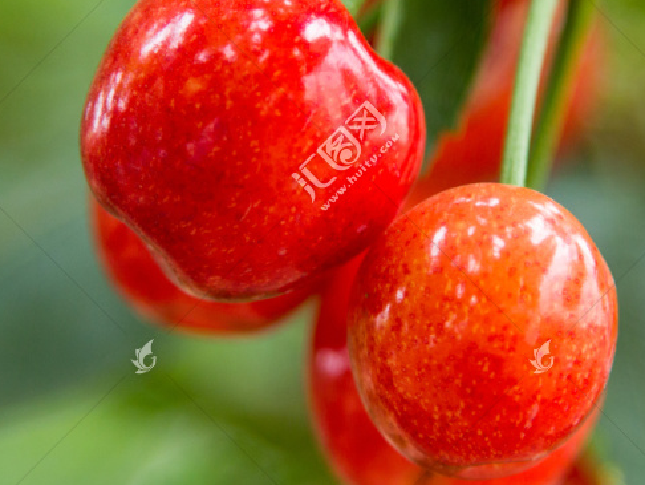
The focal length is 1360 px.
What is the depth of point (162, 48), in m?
0.091
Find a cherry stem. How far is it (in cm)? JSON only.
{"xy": [534, 59], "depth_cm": 10.0}
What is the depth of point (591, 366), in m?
0.091
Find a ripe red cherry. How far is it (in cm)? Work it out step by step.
Location: (247, 129)
Edge pixels: (138, 1), (356, 254)
Size in pixels = √((356 − 138)² + (254 − 1)²) = 334 px
Actual size ≈ 2.2 cm
Distance from the camera = focal length × actual size / size in pixels = 1360 × 2.2 / 334 = 9.0 cm
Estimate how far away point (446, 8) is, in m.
0.116
